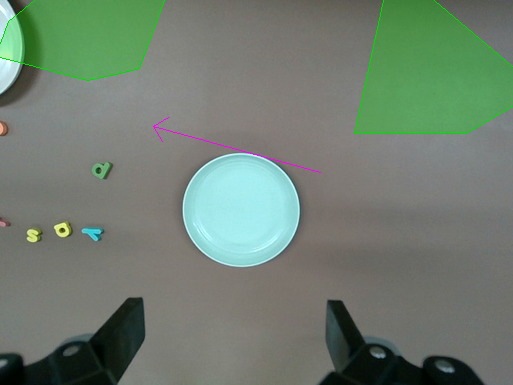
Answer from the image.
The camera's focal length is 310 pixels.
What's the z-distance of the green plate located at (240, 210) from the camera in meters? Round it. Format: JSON {"answer_m": 0.55}
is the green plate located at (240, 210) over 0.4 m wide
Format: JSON {"answer": false}
